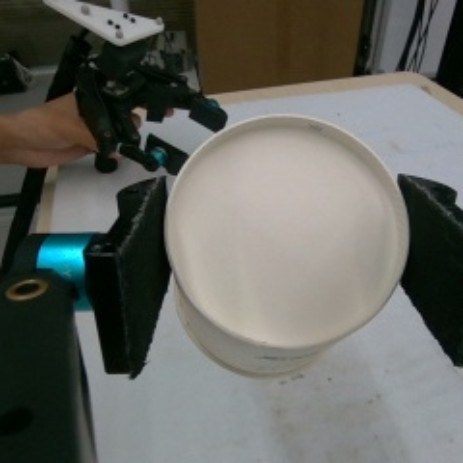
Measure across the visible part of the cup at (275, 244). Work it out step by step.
Actual span: about 5.6 cm
Endpoints: (171, 264), (408, 220)
Span in pixels = sqrt((408 - 171)^2 + (264 - 220)^2) = 241 px
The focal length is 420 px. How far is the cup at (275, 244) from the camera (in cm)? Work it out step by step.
Depth = focal length * actual span / span in pixels = 420 * 5.6 / 241 = 9.8 cm
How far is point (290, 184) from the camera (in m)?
0.101
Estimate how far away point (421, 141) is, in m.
0.490
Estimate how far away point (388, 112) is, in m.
0.553
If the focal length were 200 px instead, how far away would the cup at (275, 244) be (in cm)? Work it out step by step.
Depth = focal length * actual span / span in pixels = 200 * 5.6 / 241 = 4.6 cm
